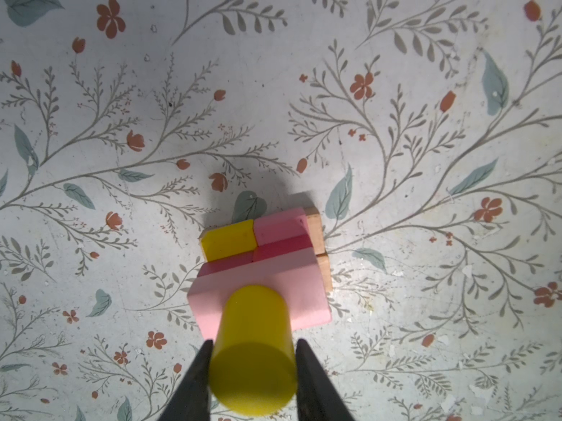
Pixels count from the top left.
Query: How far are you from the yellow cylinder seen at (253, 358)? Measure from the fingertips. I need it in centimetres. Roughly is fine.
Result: Around 2cm.
